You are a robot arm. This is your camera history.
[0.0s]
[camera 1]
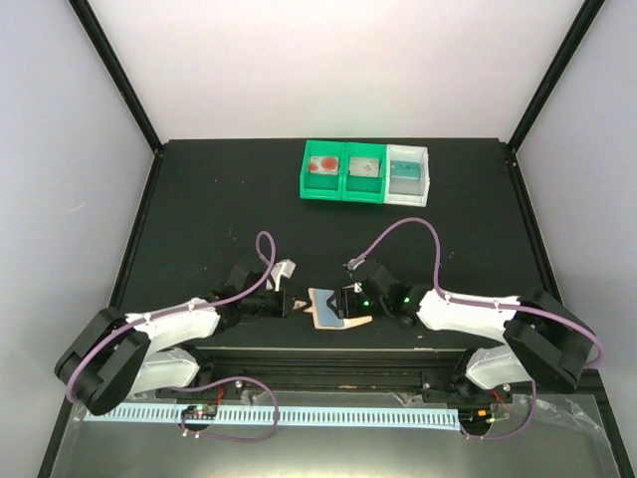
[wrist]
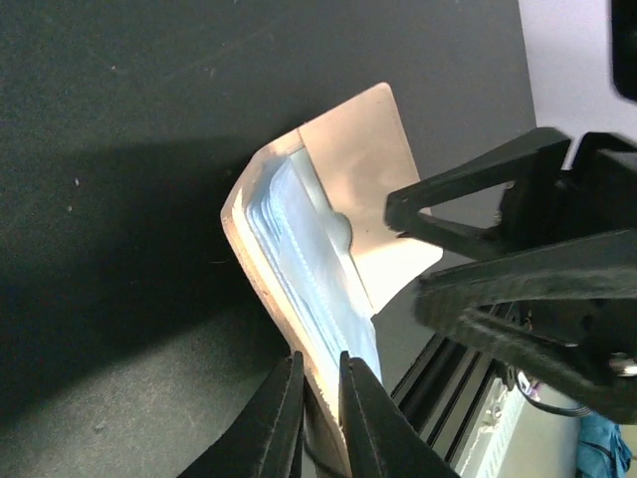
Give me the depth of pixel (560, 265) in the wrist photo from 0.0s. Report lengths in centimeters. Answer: 11
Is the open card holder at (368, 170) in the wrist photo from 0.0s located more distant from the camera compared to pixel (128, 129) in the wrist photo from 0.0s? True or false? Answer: true
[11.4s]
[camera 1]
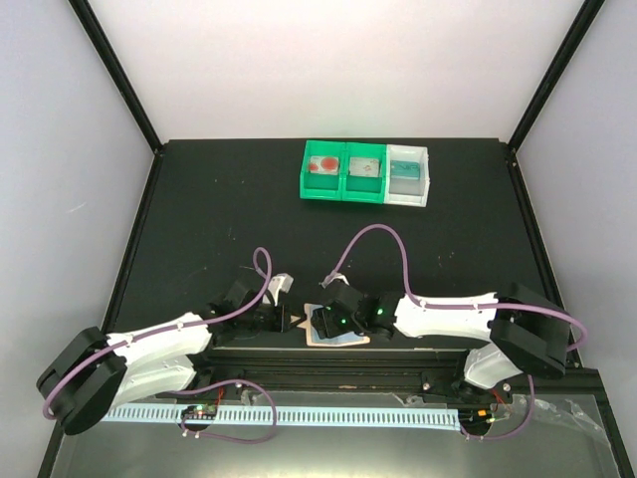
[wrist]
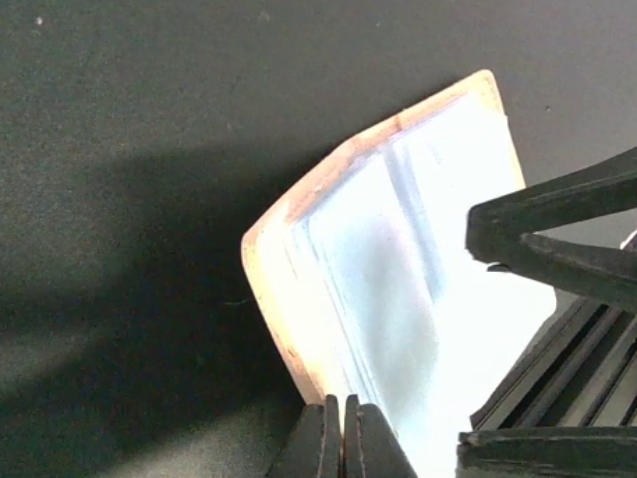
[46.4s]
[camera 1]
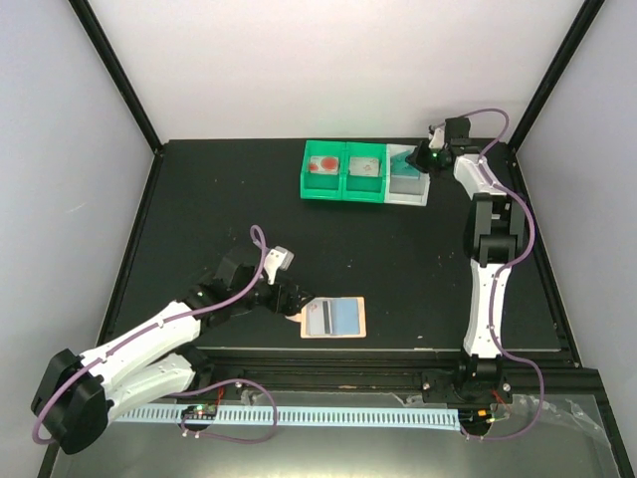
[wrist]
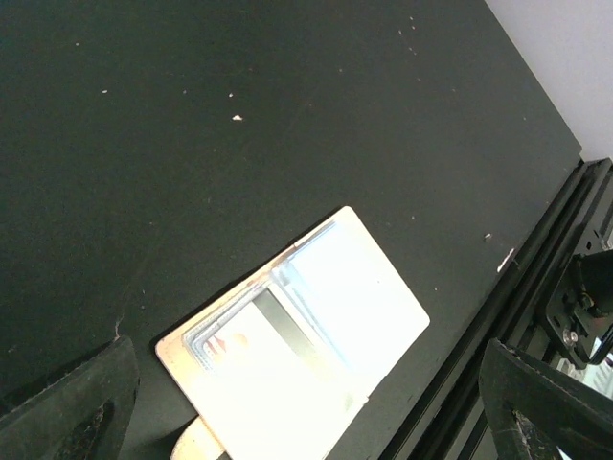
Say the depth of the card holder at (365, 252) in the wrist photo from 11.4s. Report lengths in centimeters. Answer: 13
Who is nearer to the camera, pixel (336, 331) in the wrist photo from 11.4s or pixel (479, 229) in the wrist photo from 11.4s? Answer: pixel (336, 331) in the wrist photo from 11.4s
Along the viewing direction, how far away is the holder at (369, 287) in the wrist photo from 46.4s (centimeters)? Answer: 26
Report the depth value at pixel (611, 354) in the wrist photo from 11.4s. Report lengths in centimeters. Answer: 28
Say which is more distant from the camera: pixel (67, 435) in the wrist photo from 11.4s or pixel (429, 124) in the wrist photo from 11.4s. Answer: pixel (429, 124) in the wrist photo from 11.4s
